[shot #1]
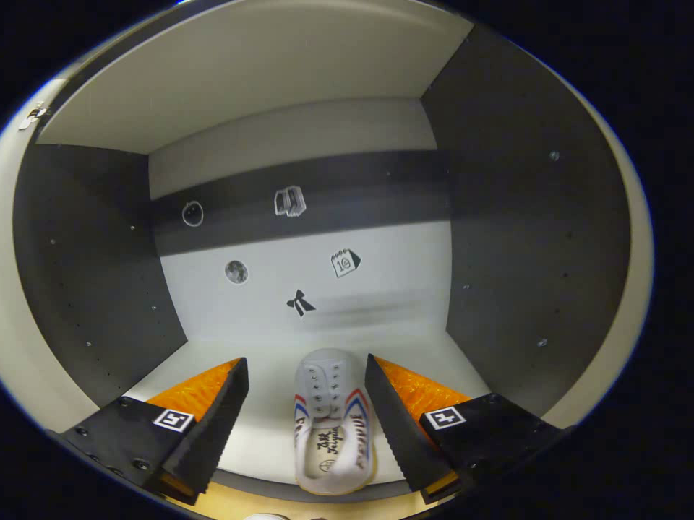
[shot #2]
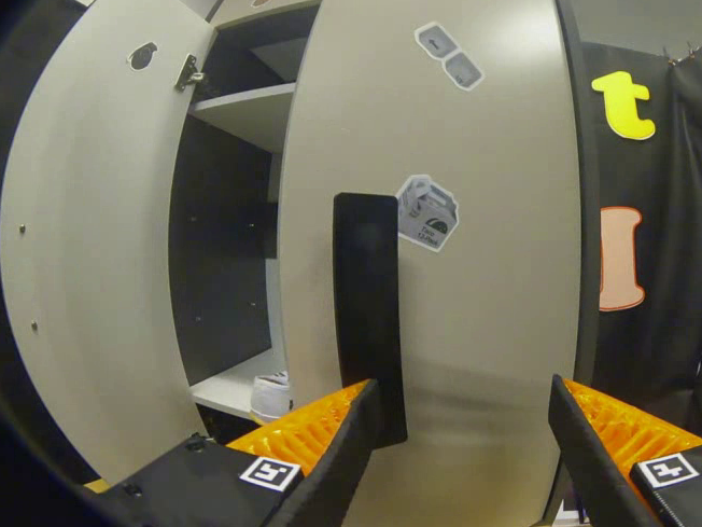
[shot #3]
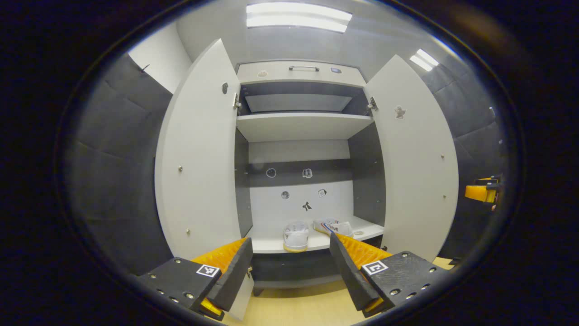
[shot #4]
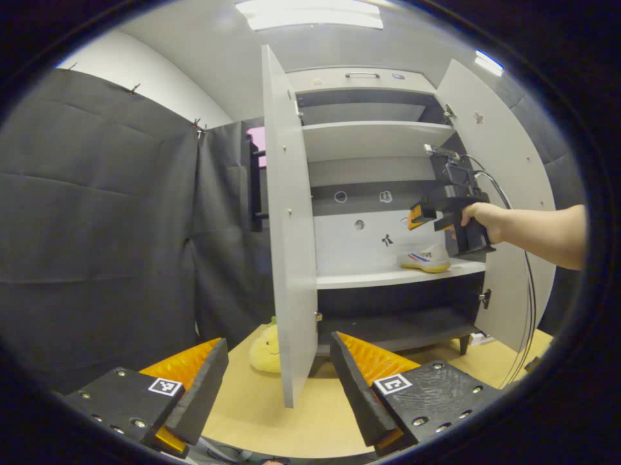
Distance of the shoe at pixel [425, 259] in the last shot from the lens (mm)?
~451 mm
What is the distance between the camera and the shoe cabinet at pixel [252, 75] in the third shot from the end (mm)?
~492 mm
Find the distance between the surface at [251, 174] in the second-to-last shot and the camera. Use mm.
~734 mm
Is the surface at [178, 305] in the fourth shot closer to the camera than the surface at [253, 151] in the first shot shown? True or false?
false
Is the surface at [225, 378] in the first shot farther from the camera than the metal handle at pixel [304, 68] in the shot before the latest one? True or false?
false
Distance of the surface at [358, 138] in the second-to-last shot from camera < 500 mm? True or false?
false
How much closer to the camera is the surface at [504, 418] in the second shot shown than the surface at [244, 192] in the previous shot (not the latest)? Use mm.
328 mm
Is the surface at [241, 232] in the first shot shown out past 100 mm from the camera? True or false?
true
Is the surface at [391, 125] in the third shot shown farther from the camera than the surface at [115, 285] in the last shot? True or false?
false
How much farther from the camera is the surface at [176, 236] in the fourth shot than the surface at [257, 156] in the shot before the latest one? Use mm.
183 mm
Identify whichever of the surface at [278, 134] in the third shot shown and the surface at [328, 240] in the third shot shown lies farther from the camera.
the surface at [278, 134] in the third shot shown
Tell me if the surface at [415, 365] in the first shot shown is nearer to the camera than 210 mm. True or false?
false
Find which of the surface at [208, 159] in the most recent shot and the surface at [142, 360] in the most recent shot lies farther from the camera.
the surface at [208, 159] in the most recent shot
